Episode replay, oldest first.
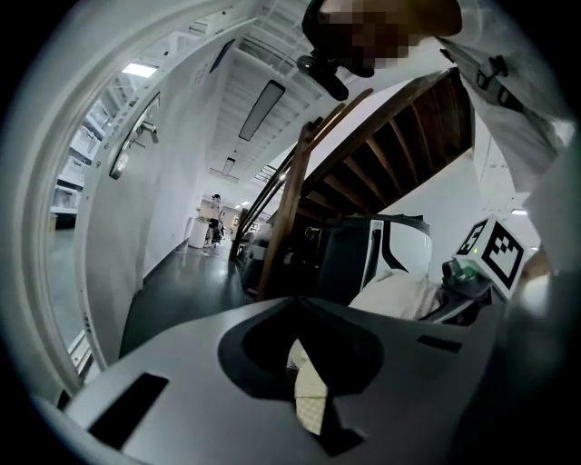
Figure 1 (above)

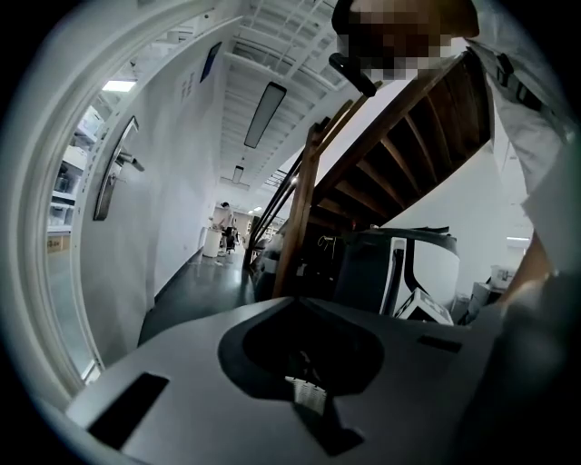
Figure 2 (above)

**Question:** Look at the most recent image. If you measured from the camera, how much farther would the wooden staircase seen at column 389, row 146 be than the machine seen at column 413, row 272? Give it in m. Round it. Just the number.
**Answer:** 0.4

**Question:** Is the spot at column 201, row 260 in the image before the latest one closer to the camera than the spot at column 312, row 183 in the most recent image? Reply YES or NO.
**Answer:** NO

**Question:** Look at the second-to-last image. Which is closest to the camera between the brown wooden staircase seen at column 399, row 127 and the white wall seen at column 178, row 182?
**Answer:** brown wooden staircase

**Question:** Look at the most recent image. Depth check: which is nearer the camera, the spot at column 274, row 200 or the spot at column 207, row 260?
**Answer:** spot at column 274, row 200

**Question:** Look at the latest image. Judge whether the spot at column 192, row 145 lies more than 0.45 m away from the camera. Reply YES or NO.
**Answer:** YES

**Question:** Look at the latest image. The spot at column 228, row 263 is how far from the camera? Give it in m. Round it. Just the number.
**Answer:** 3.2

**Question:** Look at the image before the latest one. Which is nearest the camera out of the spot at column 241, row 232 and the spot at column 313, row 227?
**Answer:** spot at column 313, row 227

